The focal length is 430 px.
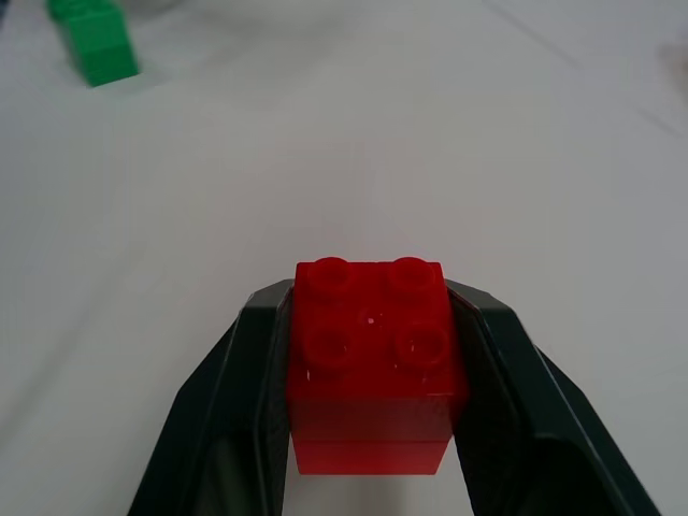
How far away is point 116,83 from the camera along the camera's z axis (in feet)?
0.850

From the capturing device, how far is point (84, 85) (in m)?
0.255

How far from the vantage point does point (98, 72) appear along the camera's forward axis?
0.243m

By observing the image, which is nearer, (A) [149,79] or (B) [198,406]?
(B) [198,406]

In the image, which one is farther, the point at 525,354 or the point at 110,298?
the point at 110,298

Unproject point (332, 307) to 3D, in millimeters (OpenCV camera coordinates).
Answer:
(-1, 10, 81)

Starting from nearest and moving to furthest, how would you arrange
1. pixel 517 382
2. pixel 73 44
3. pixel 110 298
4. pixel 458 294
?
pixel 517 382 → pixel 458 294 → pixel 110 298 → pixel 73 44

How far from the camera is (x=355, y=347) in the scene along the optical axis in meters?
0.076

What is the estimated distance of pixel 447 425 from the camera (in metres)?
0.078

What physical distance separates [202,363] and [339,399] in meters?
0.023

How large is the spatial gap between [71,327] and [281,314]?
122 millimetres

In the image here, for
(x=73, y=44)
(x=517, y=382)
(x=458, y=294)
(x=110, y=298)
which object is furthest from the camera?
(x=73, y=44)

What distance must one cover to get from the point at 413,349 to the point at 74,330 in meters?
0.137

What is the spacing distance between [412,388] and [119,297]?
0.134 m

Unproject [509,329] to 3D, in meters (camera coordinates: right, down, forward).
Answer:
(0.027, 0.012, 0.068)

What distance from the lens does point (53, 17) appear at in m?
0.227

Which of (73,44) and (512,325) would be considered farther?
(73,44)

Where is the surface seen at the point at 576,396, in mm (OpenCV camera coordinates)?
(34, 20, 59)

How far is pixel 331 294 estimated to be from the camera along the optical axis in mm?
81

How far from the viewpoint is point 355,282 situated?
84 mm

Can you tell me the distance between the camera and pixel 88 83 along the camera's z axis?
0.828 ft
